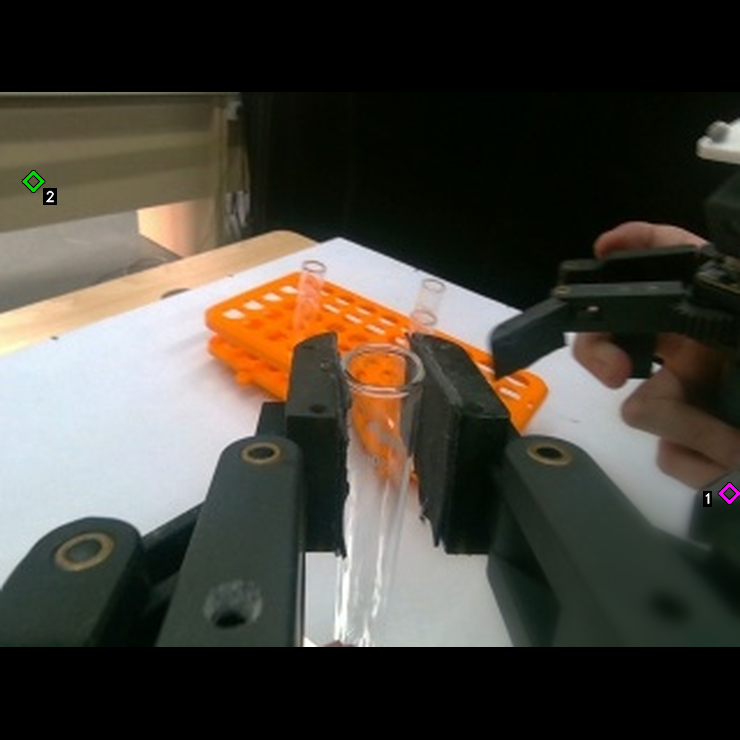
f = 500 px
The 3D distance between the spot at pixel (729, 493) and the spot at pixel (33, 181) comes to 1692 mm.
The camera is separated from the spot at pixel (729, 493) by 153 mm.
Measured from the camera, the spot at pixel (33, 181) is 1339 mm away.
